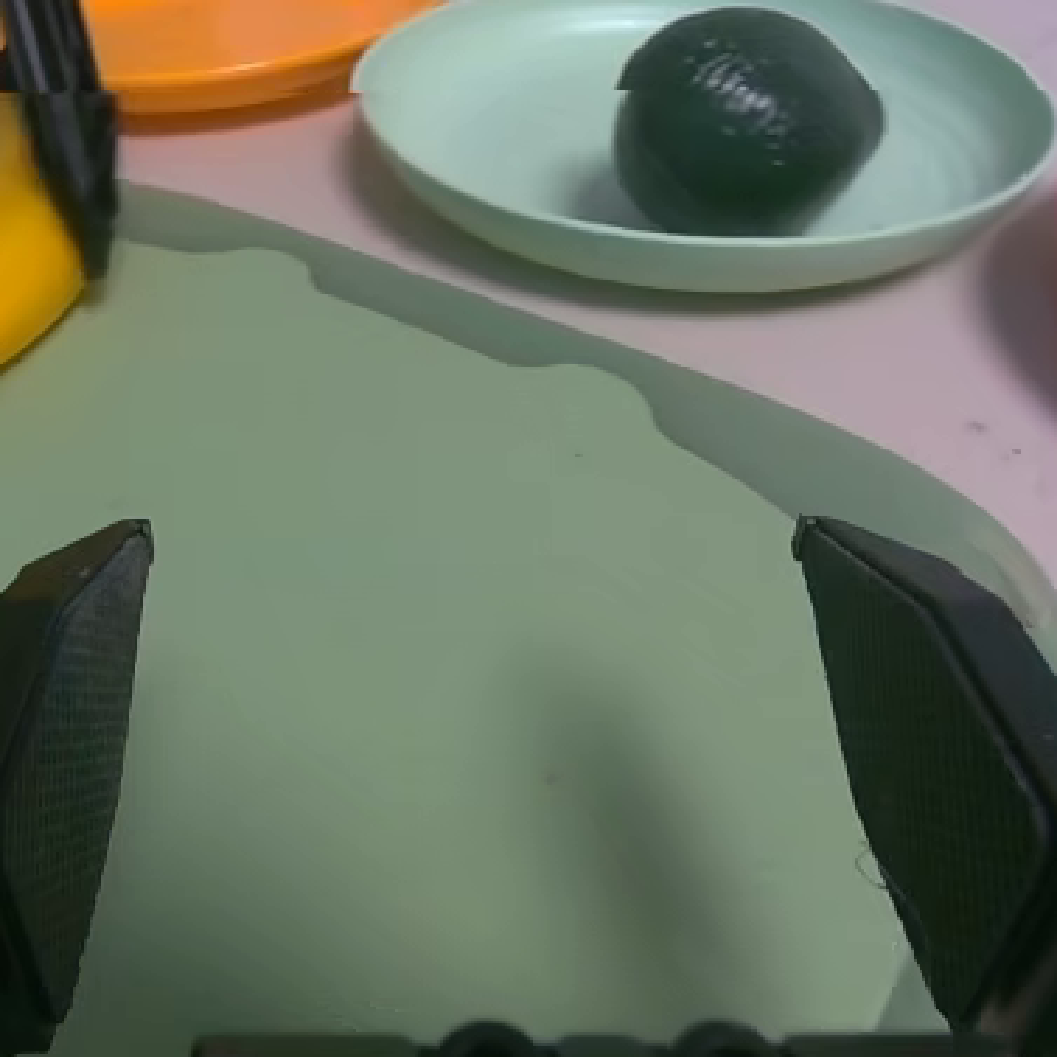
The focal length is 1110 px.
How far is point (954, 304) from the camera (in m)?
0.264
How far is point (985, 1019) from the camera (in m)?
0.085
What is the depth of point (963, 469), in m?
0.220
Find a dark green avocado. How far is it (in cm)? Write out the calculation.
Pixel: (749, 116)
Edge pixels: (618, 121), (884, 121)
Span in the image = 884 - 618 = 266 px
Actual span: about 6.6 cm
Distance from the camera = focal length * actual span / span in the image = 1110 * 6.6 / 266 = 27.5 cm
